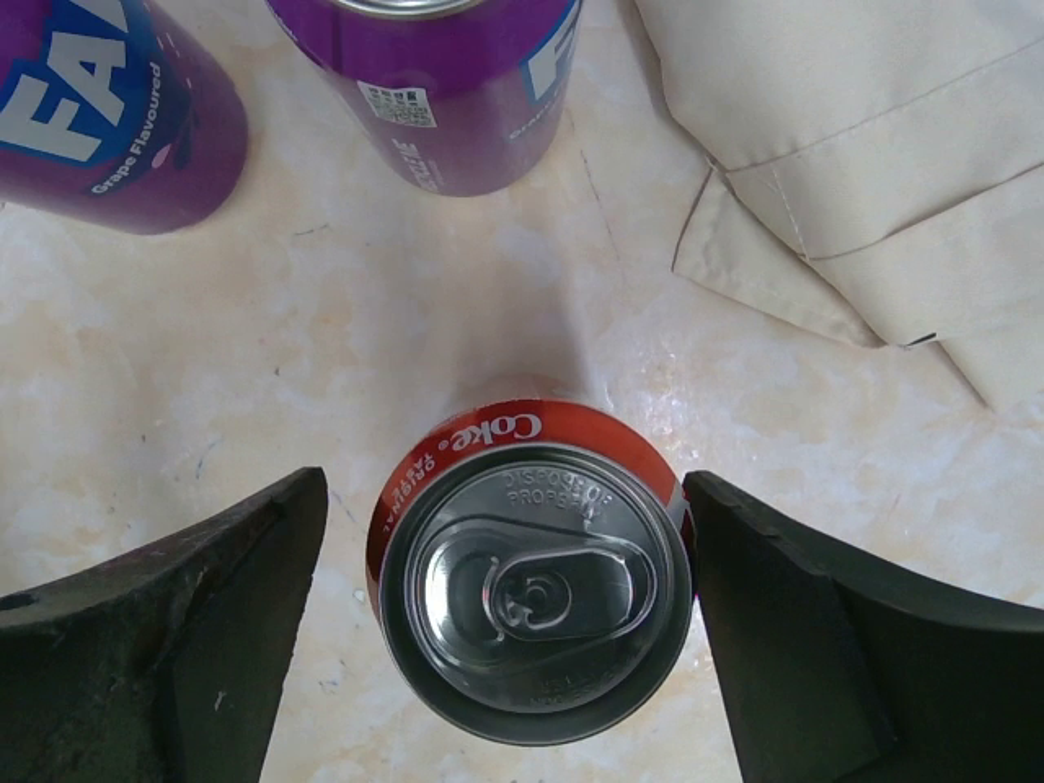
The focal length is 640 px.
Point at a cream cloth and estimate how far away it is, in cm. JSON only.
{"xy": [868, 129], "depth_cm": 17.8}
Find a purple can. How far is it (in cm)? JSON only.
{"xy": [451, 85], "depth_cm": 11.7}
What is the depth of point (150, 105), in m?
0.15
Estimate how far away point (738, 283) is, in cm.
21.4
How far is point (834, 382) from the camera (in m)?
0.22
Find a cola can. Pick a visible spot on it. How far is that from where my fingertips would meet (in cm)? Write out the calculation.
Where the fingertips would meet: at (505, 483), depth ≈ 14.9 cm
Cola can: at (530, 542), depth ≈ 10.9 cm
Ahead = object depth - fingertip depth = 10.9 - 14.9 = -4.0 cm
Right of the fingertips ≈ 0.5 cm
Down from the fingertips ≈ 0.5 cm
Total distance = √(ahead² + right² + down²) = √((-4.0)² + 0.5² + 0.5²) = 4.1 cm
